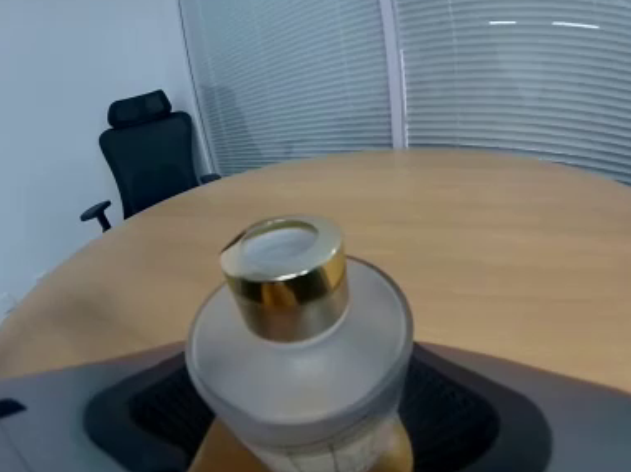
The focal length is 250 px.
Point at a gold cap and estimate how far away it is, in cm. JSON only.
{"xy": [284, 266], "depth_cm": 5.7}
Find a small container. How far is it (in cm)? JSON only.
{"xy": [298, 349], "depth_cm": 6.5}
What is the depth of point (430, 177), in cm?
41.5
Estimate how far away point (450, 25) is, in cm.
50.5
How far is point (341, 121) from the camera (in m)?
0.825
